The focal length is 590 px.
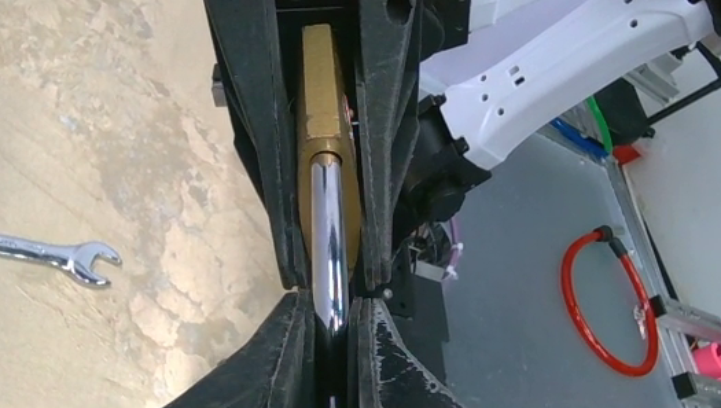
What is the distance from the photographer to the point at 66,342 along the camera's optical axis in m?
0.378

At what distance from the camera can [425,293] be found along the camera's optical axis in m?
0.585

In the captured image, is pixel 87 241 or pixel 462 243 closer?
pixel 87 241

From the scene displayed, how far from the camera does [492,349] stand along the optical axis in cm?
59.8

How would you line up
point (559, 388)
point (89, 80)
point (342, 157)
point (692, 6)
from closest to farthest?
1. point (342, 157)
2. point (692, 6)
3. point (89, 80)
4. point (559, 388)

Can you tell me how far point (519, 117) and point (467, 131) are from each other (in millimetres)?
42

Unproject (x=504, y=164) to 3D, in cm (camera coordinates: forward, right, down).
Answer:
(82.0, 20.0, -5.5)

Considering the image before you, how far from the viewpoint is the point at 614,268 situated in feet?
2.730

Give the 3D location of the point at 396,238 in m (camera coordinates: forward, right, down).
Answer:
(0.568, 0.034, 0.033)

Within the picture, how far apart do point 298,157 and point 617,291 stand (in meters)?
0.743

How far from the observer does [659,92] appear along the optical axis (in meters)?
1.410

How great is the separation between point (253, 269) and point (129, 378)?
0.136 m

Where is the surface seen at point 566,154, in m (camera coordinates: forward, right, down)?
(0.955, 0.334, -0.080)

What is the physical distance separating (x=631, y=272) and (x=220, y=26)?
798 millimetres

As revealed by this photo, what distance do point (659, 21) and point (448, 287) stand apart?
1.049 ft

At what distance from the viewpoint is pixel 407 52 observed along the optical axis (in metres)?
0.183

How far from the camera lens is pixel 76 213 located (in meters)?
0.430

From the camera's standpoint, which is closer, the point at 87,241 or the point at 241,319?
the point at 87,241

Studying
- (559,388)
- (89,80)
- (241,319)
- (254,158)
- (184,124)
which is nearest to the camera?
(254,158)

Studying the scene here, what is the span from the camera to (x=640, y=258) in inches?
35.05

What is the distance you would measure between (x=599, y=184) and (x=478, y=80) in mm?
575

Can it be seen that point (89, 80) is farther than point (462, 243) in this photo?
No

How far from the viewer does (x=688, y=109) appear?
2.821 m
